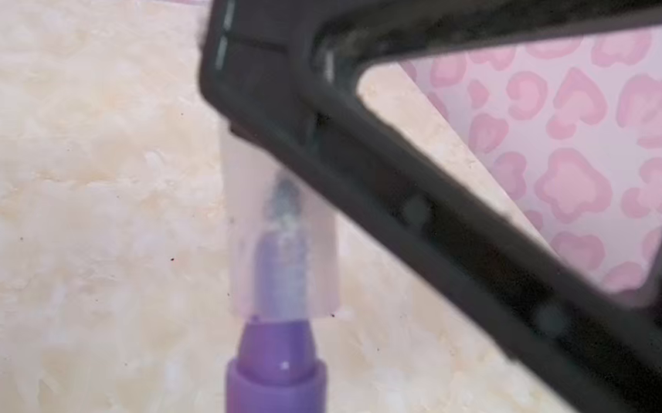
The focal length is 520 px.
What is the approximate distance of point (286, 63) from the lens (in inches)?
2.41

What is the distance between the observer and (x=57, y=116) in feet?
1.260

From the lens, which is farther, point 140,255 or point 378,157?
point 140,255

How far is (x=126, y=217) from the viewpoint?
1.181 ft

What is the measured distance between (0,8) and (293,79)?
1.585ft

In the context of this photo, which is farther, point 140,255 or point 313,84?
point 140,255

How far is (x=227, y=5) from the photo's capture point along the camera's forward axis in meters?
0.063

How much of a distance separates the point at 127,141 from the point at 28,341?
18.2 centimetres

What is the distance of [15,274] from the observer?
289 millimetres

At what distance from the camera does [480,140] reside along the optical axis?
787 mm

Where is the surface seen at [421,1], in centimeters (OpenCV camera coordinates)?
(0.9, -2.0, 5.6)

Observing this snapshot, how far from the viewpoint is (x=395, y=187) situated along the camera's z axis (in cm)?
5.6

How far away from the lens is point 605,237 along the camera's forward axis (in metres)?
0.693

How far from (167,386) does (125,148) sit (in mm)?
189

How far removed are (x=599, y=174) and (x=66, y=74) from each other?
2.026 feet

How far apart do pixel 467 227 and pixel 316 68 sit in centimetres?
2.4

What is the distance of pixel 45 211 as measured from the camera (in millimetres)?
327

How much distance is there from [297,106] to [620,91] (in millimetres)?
705

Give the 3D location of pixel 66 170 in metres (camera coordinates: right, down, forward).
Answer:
(-0.192, -0.024, 0.357)

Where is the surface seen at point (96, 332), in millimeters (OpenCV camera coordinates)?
(-142, 71, 294)
